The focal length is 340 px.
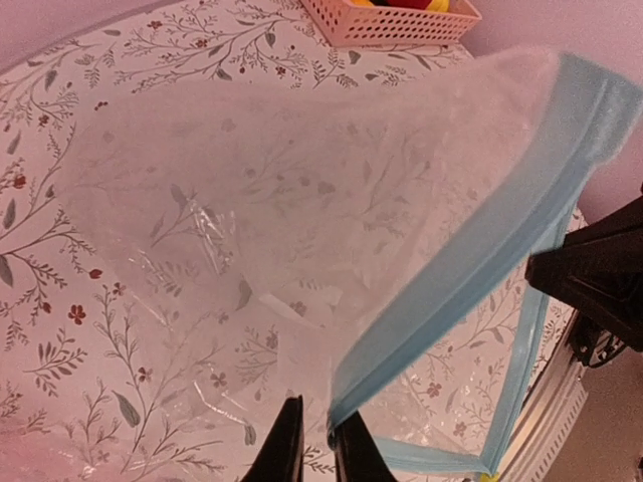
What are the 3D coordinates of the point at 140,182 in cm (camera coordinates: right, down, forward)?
(-16.7, -5.1, 29.0)

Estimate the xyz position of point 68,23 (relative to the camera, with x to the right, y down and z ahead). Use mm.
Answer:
(-322, -275, 300)

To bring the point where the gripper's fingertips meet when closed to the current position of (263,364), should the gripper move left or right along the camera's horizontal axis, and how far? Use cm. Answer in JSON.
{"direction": "left", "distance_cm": 4.7}

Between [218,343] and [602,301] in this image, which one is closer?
[602,301]

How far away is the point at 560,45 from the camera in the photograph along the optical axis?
44.4 centimetres

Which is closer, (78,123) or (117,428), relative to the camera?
(117,428)

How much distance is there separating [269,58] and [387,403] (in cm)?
41.1

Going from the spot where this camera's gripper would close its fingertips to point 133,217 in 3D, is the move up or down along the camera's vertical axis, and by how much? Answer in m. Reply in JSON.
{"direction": "up", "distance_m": 0.069}

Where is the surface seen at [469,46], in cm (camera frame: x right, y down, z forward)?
(31.4, -39.4, 58.9)

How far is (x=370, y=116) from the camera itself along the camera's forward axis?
1.317ft

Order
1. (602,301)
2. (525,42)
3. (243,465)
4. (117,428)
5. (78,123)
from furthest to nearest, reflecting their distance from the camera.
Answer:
(525,42) → (78,123) → (243,465) → (117,428) → (602,301)

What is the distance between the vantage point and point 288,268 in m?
0.31

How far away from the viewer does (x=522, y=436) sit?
334 millimetres

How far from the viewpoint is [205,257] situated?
0.29 metres

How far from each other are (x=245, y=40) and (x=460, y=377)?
47.7 centimetres

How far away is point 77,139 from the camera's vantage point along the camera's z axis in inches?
11.00

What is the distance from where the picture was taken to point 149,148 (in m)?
0.30

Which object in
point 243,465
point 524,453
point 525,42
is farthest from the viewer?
point 525,42

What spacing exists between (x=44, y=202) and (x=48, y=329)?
0.12 m

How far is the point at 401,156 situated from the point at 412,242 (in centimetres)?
10.9

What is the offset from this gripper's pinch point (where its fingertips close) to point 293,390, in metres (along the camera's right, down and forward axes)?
(-0.022, 0.082, 0.185)

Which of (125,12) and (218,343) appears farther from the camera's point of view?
(125,12)

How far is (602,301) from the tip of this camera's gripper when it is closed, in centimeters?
13.0

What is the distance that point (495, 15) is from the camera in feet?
1.66

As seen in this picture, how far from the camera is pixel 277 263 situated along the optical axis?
1.017 ft

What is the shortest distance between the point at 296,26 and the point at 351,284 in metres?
0.36

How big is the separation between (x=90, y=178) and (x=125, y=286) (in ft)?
0.37
